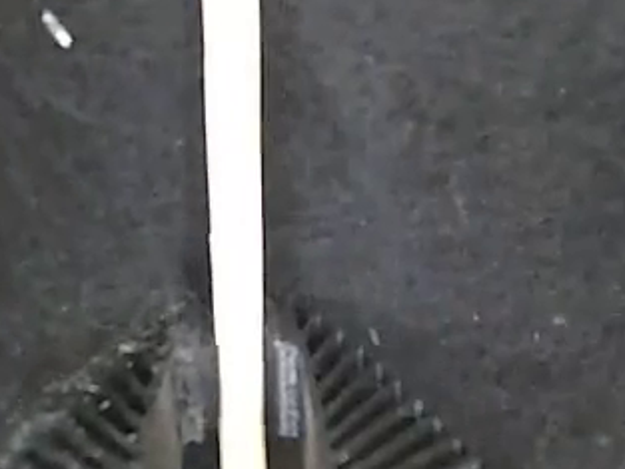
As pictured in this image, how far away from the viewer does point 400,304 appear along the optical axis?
4.74 inches

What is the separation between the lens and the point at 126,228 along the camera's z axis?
0.114 m

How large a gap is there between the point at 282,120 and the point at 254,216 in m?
0.014

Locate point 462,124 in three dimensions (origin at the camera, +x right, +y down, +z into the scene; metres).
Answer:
(0.018, -0.013, 0.109)

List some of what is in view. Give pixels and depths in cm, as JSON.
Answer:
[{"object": "single wooden chopstick", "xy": [226, 38], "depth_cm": 10.5}]

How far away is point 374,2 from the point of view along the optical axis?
0.333 feet

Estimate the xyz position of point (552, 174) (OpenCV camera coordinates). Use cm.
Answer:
(3.0, -0.7, 11.2)

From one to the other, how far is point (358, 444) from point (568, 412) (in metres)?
0.042

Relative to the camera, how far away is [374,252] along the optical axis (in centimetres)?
11.6

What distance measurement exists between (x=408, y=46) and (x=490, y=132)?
0.049 feet

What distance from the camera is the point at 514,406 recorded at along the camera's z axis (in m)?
0.130

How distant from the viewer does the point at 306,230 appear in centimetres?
11.5

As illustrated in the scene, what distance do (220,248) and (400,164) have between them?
0.026 metres

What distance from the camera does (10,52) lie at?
0.343 ft

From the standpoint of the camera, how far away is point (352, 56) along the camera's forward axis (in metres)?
0.105
